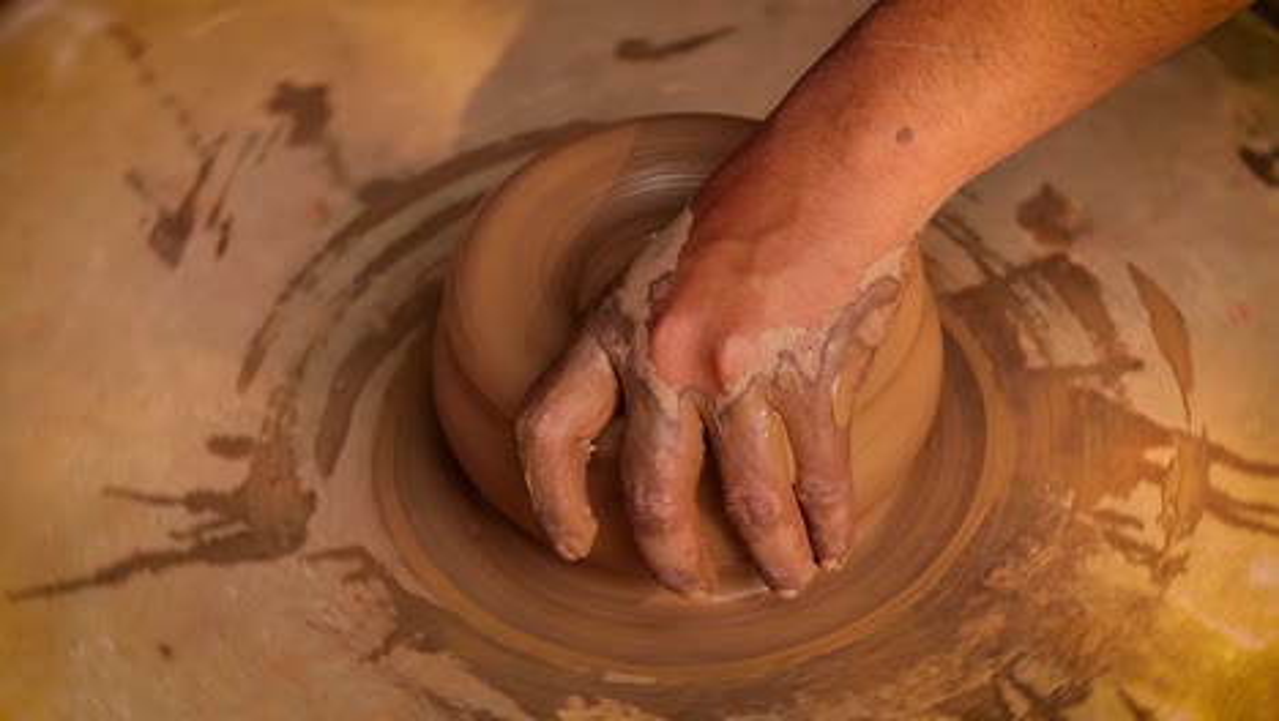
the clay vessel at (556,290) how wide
6.7 inches

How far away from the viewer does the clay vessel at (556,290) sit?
33.8 inches

